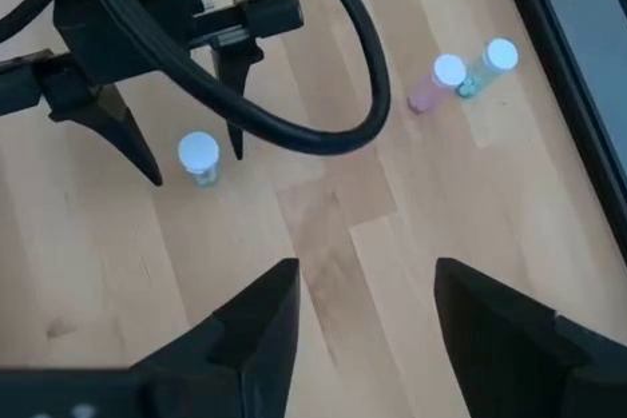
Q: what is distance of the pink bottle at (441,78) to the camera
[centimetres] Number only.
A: 32.9
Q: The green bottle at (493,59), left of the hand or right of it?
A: right
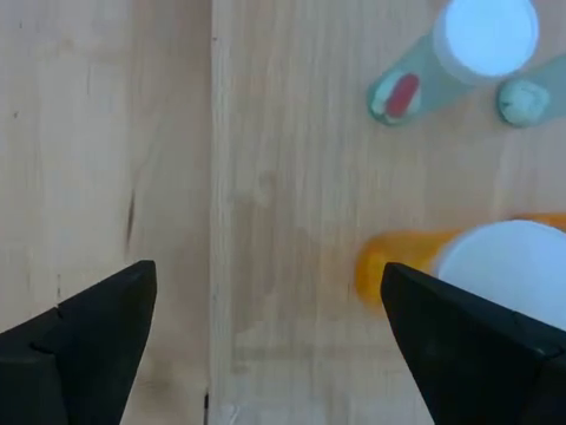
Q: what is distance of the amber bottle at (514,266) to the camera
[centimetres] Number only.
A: 9.5
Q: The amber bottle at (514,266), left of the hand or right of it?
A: right
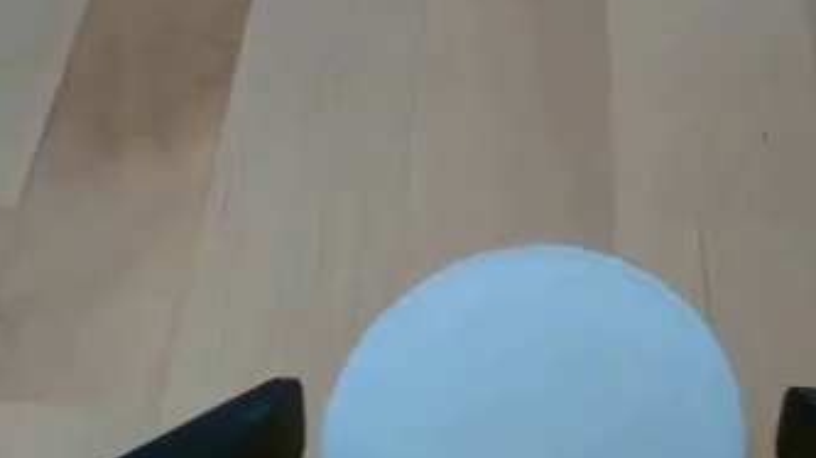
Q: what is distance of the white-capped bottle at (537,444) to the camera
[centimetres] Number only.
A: 7.9
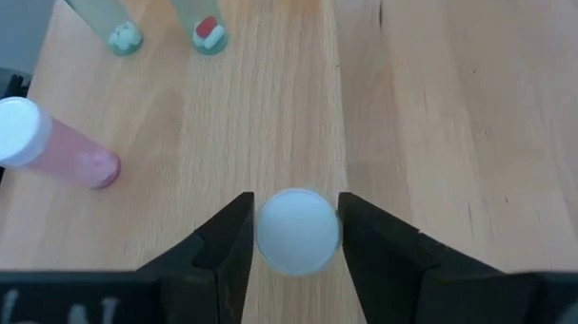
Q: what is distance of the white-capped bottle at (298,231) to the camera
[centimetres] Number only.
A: 9.8
